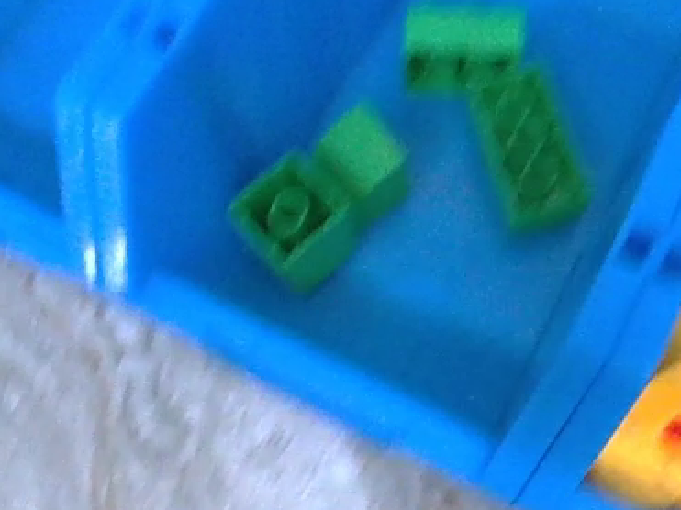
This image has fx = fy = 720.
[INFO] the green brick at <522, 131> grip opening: 1.3 inches
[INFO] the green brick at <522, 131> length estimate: 2.5 inches
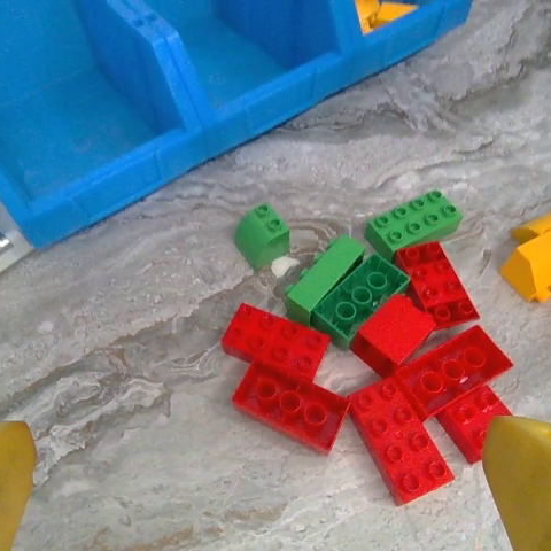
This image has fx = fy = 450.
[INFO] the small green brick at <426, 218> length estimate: 2.7 inches
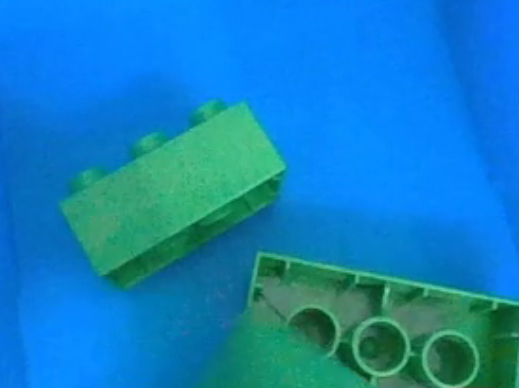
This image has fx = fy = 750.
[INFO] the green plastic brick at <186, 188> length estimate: 1.8 inches
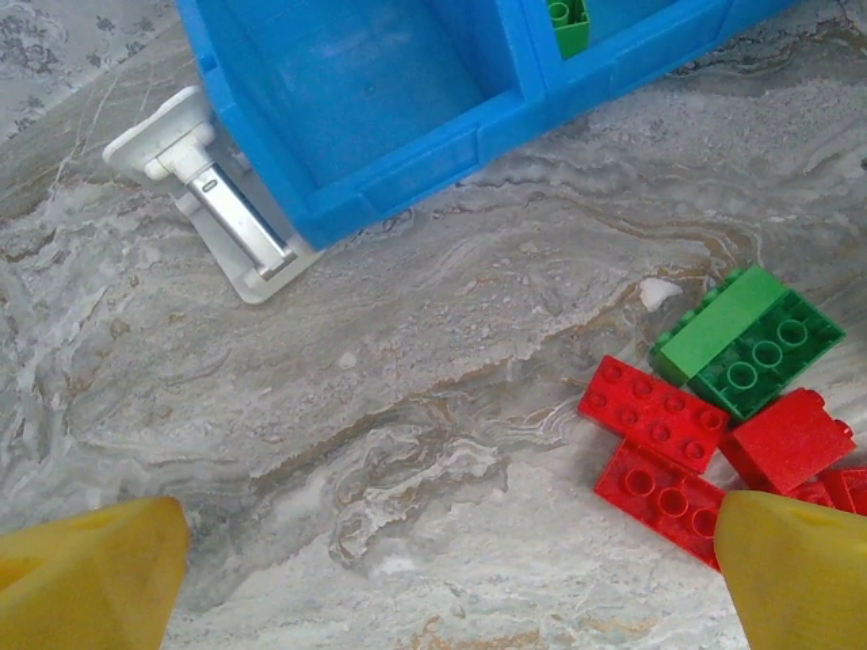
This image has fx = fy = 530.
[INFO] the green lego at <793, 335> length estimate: 2.6 inches
